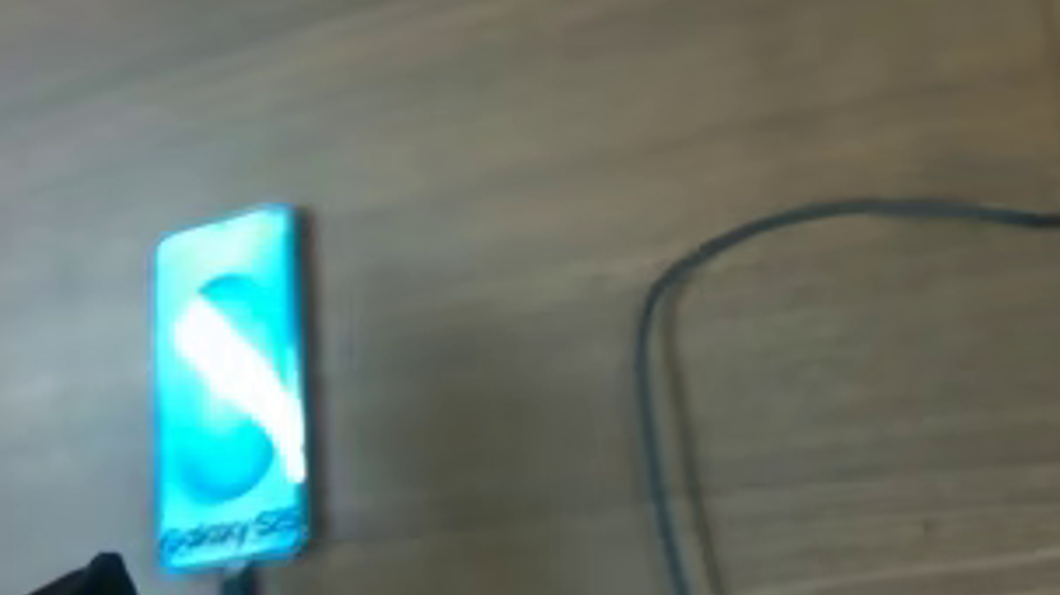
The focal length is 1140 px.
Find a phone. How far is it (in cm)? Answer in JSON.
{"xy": [229, 264], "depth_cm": 48.5}
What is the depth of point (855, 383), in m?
0.411
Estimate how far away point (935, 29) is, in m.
0.445
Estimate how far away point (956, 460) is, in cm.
39.4
